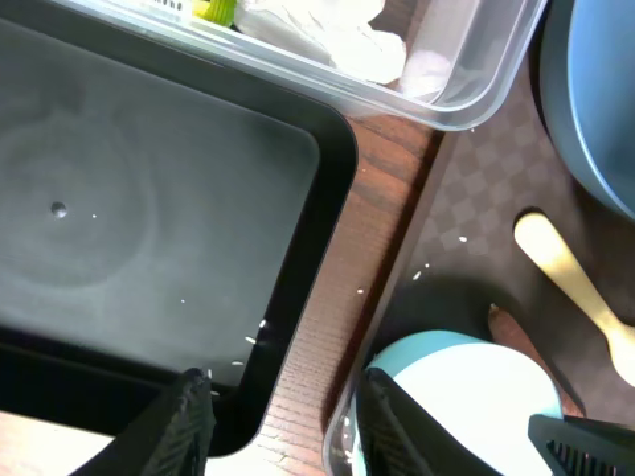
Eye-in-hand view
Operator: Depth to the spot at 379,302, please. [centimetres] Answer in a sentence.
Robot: Measured from the camera, the spot at 379,302 is 26.2 centimetres away.
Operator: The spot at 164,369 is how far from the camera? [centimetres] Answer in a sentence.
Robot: The spot at 164,369 sits 24.6 centimetres from the camera.
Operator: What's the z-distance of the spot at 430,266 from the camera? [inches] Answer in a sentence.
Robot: The spot at 430,266 appears at a camera distance of 10.4 inches.
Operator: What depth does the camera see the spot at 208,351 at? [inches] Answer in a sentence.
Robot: Measured from the camera, the spot at 208,351 is 9.8 inches away.
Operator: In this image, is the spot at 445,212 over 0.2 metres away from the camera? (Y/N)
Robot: Y
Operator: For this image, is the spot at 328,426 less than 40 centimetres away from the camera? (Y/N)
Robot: Y
